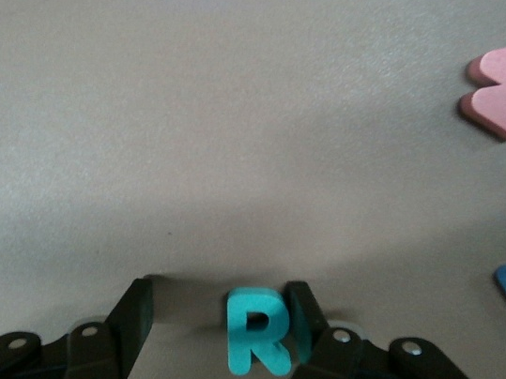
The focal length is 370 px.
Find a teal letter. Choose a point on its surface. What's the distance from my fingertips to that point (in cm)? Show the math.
Where the fingertips would meet: at (220, 308), depth ≈ 16.4 cm
Teal letter: at (245, 300), depth ≈ 14.3 cm
Ahead = object depth - fingertip depth = 14.3 - 16.4 = -2.1 cm
Right of the fingertips ≈ 1.1 cm
Down from the fingertips ≈ -1.1 cm
Straight-line distance = √(ahead² + right² + down²) = √((-2.1)² + 1.1² + (-1.1)²) = 2.6 cm
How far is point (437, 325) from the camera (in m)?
0.15
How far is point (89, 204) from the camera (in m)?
0.15
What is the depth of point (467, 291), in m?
0.15
